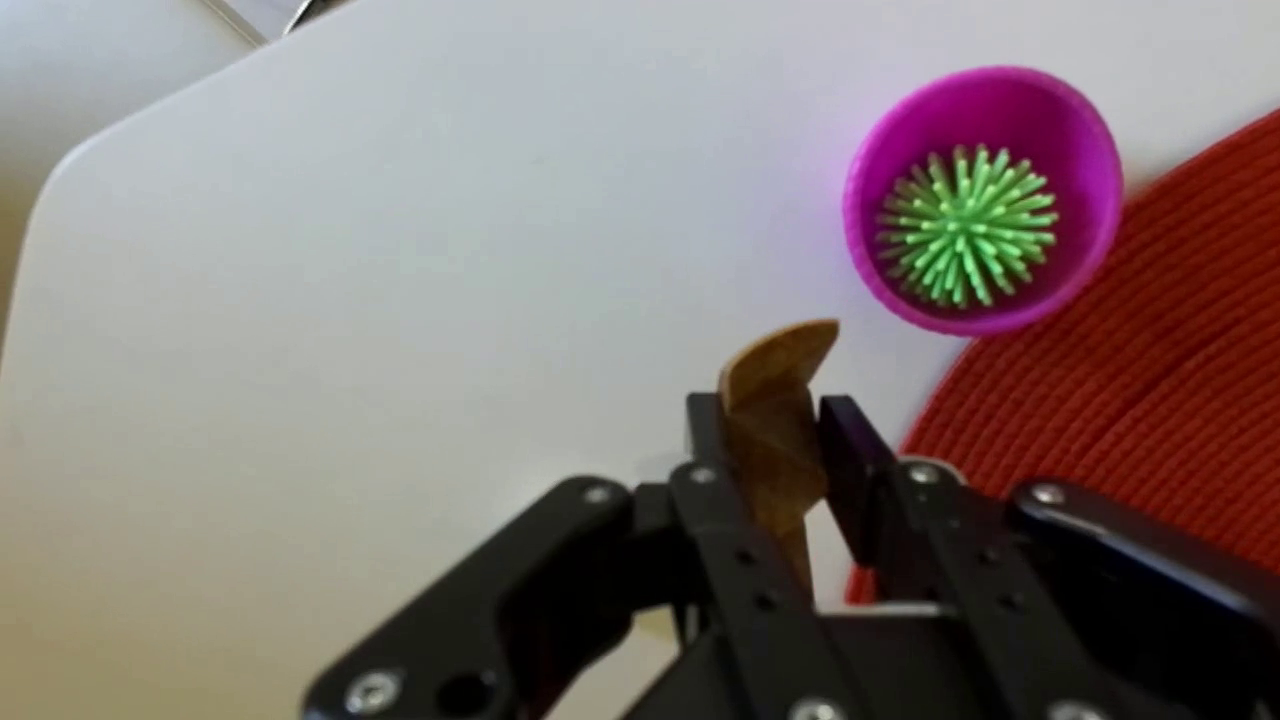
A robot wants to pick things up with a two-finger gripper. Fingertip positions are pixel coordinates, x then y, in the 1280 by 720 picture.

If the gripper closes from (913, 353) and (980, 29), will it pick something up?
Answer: Yes

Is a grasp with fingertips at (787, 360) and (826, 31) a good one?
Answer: No

